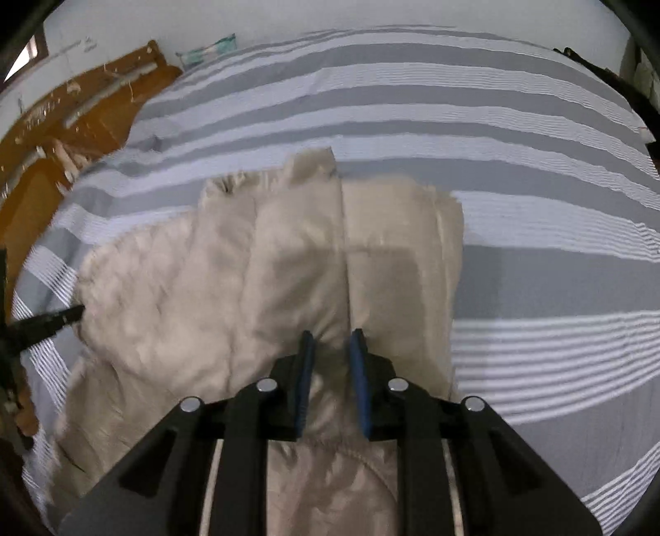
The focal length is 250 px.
Prompt: For the jacket near x=288, y=263 and the striped bedspread near x=536, y=267, whose distance to the camera is larger?
Response: The striped bedspread

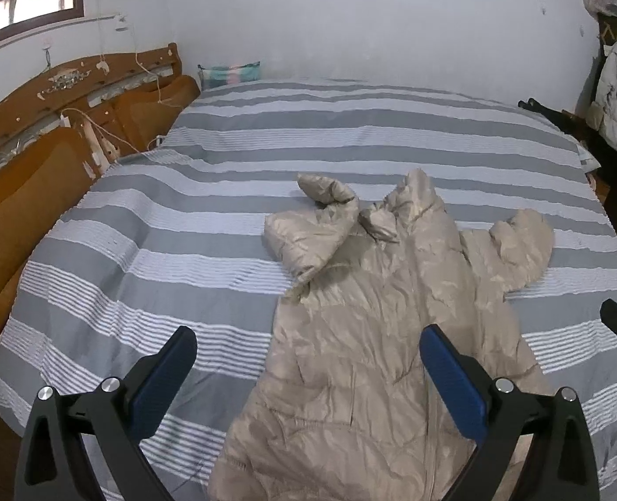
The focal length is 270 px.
Prompt: For point x=362, y=88 and the glossy quilted beige puffer jacket near x=367, y=359, whose distance to the camera is larger?
Response: Point x=362, y=88

